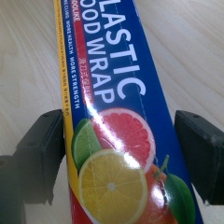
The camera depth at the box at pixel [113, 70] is 4 in.
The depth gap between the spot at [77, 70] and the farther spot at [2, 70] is 3 in.
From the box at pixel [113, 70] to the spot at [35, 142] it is 2 in.
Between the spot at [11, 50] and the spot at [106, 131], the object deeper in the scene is the spot at [11, 50].
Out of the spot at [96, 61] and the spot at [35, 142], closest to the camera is the spot at [35, 142].
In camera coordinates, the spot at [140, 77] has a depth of 4 in.
